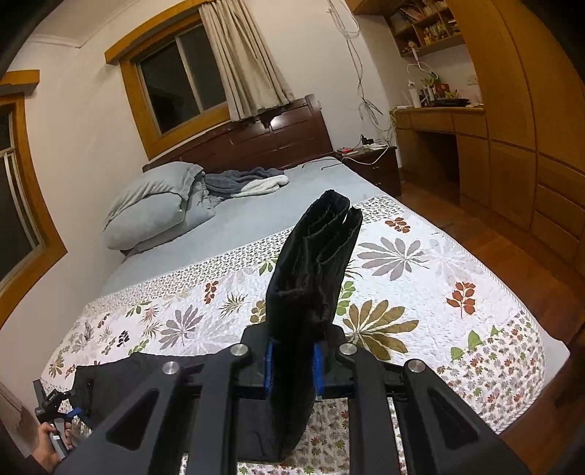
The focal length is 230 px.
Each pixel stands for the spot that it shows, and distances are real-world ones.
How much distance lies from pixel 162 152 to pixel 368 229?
2.19 meters

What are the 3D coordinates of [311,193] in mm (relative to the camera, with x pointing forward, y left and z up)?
(1114, -101, 277)

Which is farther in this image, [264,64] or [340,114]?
[340,114]

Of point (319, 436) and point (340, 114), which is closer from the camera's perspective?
point (319, 436)

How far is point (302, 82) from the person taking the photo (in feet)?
5.44

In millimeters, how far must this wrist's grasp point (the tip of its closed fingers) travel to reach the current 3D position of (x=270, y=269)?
516

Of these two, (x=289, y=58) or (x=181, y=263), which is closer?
(x=181, y=263)

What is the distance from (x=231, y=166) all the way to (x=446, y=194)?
195.0 cm

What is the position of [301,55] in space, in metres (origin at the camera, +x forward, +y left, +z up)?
(1.525, -0.095, 1.809)

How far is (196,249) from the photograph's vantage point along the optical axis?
3.360ft

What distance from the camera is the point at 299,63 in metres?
1.56

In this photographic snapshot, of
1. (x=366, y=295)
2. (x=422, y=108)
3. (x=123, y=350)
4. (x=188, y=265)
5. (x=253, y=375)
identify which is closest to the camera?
(x=253, y=375)

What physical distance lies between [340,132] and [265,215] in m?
1.39

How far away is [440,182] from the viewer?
1786 mm

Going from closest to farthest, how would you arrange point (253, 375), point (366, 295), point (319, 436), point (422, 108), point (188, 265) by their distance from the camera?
point (253, 375)
point (319, 436)
point (366, 295)
point (188, 265)
point (422, 108)

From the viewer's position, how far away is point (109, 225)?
46.41 inches

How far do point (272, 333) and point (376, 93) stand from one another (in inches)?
96.90

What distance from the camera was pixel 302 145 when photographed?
1834 mm

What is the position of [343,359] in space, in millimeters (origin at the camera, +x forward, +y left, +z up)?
(69, -18, -38)

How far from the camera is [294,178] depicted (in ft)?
4.85

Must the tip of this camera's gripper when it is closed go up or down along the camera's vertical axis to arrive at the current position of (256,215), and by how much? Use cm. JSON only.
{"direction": "up", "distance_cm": 20.0}

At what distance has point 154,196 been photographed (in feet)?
3.92

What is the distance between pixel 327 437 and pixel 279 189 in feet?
4.31

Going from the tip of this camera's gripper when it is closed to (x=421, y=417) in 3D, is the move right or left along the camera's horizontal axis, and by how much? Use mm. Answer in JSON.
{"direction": "right", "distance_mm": 33}

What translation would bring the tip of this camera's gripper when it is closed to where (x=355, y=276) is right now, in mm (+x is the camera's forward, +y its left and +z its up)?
(354, -142, -25)

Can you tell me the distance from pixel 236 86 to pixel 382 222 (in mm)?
1761

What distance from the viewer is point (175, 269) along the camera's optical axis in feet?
2.99
